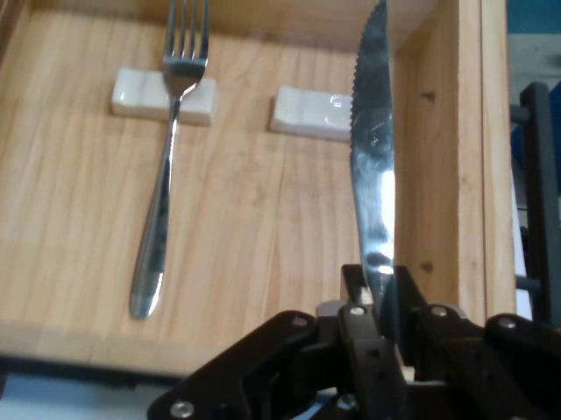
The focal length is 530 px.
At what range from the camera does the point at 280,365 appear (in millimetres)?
124

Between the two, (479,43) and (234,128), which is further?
(234,128)

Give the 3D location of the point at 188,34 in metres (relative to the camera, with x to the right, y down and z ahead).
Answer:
(-0.072, -0.136, 0.415)

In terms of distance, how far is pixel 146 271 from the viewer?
1.199 feet

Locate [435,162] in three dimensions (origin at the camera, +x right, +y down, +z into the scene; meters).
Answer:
(0.105, -0.032, 0.364)

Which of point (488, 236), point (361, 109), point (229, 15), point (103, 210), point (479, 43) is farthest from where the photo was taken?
point (229, 15)

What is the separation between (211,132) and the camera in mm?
409

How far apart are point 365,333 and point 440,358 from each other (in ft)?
0.06

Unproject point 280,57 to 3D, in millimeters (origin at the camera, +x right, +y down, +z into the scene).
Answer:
(-1, -126, 438)

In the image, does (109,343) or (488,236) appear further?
(488,236)

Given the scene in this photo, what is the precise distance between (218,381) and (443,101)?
305 mm

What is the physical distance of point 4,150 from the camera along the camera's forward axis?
0.39 meters

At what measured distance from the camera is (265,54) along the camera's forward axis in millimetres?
437

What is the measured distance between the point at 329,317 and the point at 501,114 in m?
0.24

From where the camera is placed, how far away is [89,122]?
406mm

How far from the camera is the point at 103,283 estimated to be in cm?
36.4

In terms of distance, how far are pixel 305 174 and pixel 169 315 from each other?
0.14 metres

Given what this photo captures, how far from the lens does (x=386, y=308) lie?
0.528 ft

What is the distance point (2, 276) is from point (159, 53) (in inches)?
8.13

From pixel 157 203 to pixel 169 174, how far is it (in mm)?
24

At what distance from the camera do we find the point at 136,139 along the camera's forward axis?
40.3cm

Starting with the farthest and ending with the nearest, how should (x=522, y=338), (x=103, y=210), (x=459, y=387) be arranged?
(x=103, y=210)
(x=522, y=338)
(x=459, y=387)
